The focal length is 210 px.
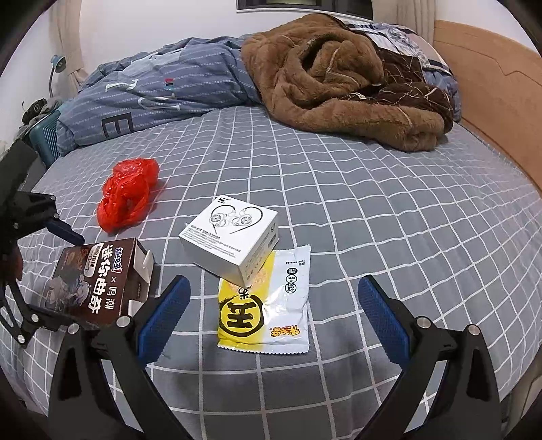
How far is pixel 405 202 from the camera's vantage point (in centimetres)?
26.7

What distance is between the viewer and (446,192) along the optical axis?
0.278m

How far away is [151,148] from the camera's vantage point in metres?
0.455

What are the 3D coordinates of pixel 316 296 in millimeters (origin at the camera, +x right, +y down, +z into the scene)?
(38, 71, 185)

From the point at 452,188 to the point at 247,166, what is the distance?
1.259 ft

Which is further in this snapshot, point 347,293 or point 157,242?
point 157,242

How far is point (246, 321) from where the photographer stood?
0.532ft

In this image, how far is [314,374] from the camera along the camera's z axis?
132mm

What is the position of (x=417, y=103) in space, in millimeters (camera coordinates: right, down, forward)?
(341, -284, 359)

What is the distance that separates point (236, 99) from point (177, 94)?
0.209 metres

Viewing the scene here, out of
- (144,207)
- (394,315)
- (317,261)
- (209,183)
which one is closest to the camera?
(394,315)

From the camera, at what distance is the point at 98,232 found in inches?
9.52

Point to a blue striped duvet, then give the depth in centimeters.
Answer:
[162, 91], 53.1 centimeters

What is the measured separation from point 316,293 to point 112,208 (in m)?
0.273

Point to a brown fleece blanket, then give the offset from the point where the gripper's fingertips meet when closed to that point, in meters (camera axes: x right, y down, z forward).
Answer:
[346,84], offset (0.183, -0.395, 0.315)

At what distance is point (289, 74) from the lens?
1.548 feet

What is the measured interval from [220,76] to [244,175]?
1.588 feet

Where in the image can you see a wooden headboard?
(501, 102)

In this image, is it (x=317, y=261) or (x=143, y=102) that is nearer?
(x=317, y=261)

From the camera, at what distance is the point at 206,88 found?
0.561 meters
